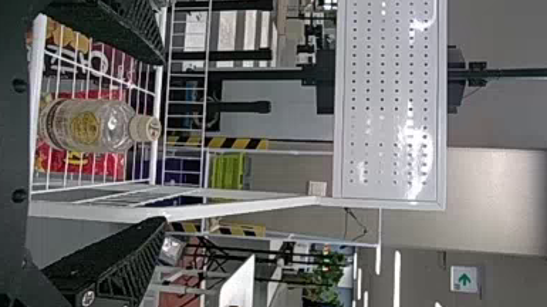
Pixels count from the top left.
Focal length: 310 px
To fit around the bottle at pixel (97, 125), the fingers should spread 2.3in.
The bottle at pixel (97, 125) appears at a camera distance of 13.2in.
